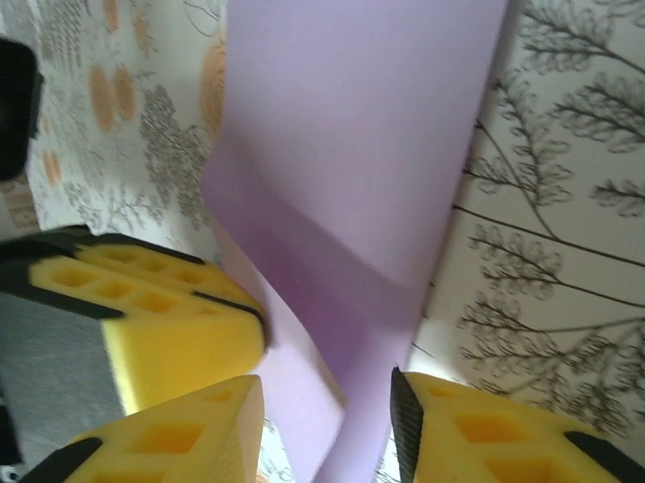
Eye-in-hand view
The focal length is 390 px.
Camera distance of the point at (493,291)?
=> Estimated at 9 centimeters.
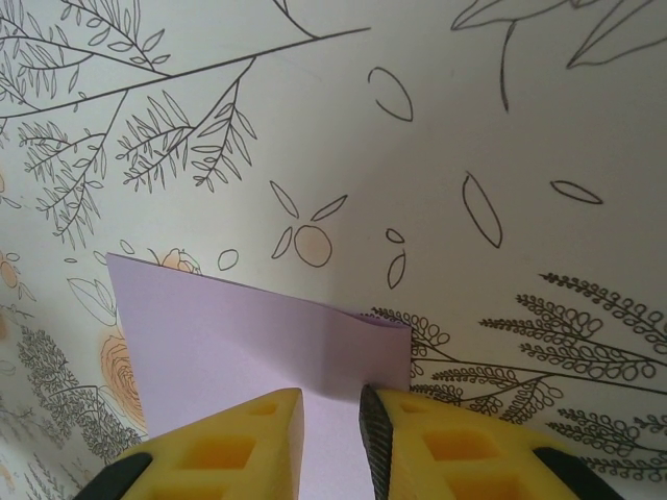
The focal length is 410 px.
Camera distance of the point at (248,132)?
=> Estimated at 8 centimeters.
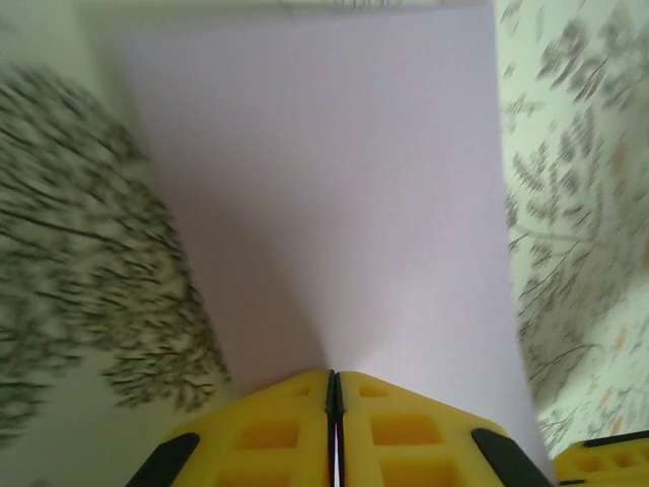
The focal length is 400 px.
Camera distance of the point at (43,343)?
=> Estimated at 7 centimeters.
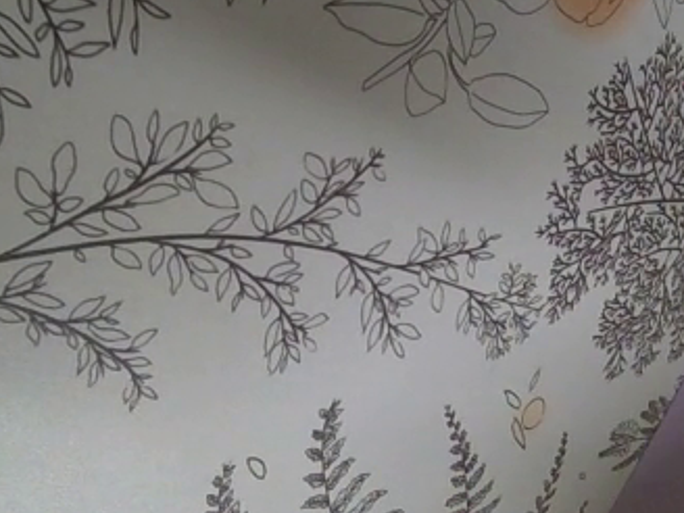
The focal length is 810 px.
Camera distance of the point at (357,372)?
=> Estimated at 13 centimeters.
